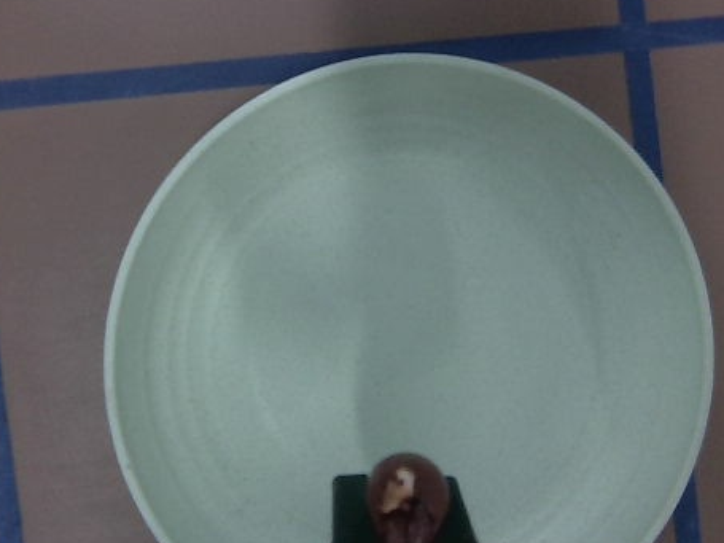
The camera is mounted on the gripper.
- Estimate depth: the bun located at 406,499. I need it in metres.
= 0.149
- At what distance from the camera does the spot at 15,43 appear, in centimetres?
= 26.8
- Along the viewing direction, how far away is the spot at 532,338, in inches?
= 11.1
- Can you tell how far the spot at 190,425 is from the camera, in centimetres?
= 26.8
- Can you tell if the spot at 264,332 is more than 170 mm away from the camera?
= yes
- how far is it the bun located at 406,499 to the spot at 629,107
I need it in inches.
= 7.8
